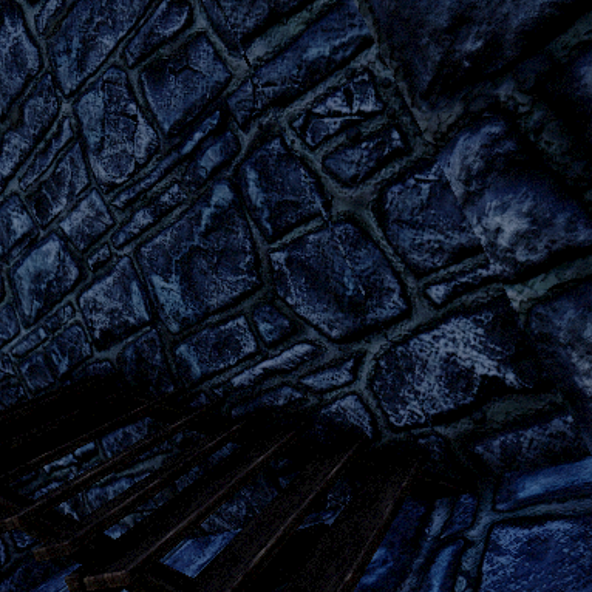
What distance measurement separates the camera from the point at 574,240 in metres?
1.14

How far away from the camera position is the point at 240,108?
10.8ft

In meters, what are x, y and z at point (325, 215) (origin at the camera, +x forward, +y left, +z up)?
(3.14, -0.17, 0.50)

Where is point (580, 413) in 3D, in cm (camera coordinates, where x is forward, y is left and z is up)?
(126, -69, -29)

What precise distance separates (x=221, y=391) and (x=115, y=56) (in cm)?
269

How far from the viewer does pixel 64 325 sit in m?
4.61

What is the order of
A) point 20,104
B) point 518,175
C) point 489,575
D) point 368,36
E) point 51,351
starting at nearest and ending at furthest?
point 518,175 < point 489,575 < point 368,36 < point 20,104 < point 51,351

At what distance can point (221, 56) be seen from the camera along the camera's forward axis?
3.30 metres

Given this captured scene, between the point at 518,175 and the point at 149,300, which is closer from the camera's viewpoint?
the point at 518,175

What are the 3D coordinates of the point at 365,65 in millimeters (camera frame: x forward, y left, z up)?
(2877, -381, 1295)

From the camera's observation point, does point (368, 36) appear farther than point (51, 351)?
No

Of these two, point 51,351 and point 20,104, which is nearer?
point 20,104

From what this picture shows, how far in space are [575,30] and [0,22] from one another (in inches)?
192

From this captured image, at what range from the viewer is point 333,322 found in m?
3.25

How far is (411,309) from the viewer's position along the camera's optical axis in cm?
299

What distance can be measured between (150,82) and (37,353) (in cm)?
297

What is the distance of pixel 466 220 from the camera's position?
109 inches

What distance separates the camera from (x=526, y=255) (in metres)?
1.21

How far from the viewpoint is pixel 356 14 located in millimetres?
2853

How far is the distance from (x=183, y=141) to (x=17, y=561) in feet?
15.7

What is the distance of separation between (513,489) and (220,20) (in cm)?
332

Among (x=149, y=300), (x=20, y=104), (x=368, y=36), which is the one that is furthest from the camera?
(x=20, y=104)

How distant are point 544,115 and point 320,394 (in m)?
2.54
